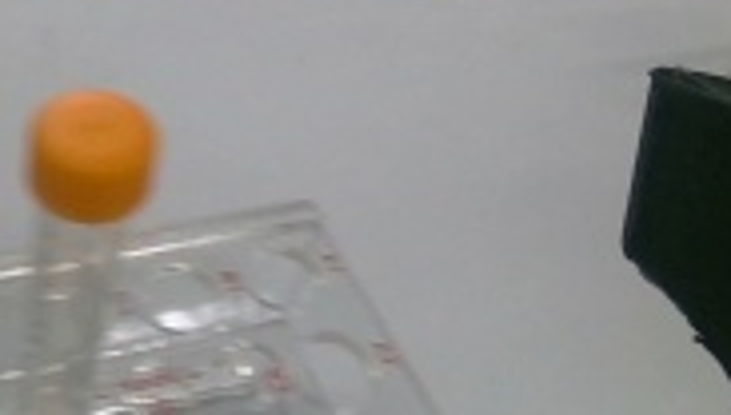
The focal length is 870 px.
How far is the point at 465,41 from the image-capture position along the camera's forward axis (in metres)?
0.41

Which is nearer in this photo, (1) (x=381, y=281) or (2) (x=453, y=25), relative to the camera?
(1) (x=381, y=281)

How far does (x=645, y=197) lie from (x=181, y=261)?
10.4cm

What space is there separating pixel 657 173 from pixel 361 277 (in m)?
0.19

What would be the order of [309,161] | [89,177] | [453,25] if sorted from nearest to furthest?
1. [89,177]
2. [309,161]
3. [453,25]

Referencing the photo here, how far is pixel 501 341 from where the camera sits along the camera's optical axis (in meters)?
0.29

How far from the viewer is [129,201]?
0.13 m

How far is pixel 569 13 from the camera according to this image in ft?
1.50

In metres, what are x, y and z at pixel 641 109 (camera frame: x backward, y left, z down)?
(-0.411, -0.119, -0.045)

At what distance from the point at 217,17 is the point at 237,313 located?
0.733ft

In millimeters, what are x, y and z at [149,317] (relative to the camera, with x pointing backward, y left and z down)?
(-172, 43, 22)

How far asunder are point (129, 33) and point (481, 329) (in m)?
0.18

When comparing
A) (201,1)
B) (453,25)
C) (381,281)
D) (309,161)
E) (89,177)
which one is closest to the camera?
(89,177)

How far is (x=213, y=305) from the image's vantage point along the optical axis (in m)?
0.18

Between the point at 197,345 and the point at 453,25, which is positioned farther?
the point at 453,25

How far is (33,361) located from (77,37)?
0.698ft

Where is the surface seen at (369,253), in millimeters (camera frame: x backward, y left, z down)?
(-302, 0, 15)

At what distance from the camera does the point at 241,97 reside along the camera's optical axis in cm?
34.0

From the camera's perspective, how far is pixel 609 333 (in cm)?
30.8

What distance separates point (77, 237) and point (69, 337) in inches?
1.19

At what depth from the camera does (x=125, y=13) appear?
359mm

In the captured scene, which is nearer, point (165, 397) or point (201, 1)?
point (165, 397)

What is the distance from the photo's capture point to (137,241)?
0.18 m
